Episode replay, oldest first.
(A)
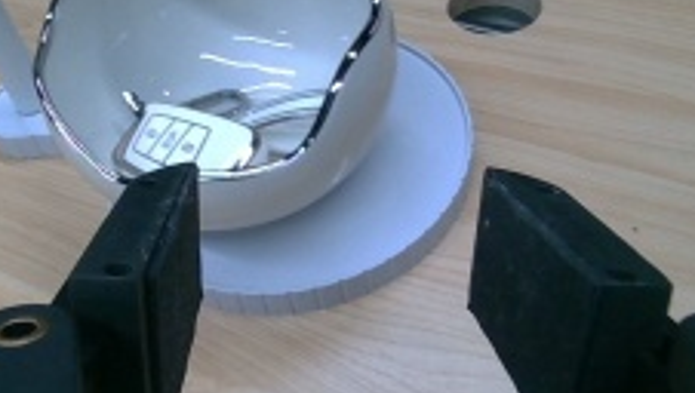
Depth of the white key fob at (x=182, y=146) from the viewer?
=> 26 cm
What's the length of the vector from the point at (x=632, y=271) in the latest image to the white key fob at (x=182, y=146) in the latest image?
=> 20 cm
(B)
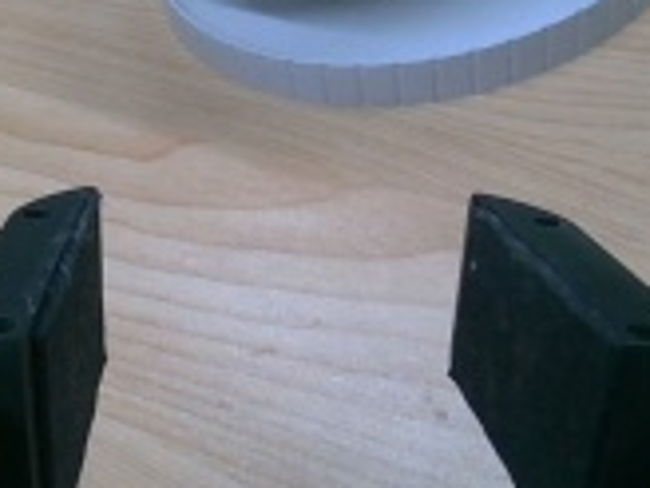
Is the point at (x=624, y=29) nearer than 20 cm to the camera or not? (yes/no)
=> no
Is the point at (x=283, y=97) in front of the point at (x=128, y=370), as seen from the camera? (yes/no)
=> no
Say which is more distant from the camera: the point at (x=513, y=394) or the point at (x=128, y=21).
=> the point at (x=128, y=21)
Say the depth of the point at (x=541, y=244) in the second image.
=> 9 cm
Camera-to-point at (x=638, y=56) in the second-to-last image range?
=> 34 cm
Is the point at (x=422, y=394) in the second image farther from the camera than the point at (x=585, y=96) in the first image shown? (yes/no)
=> no
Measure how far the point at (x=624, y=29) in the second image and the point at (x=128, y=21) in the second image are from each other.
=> 16 cm
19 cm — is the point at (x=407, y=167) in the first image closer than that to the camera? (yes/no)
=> no
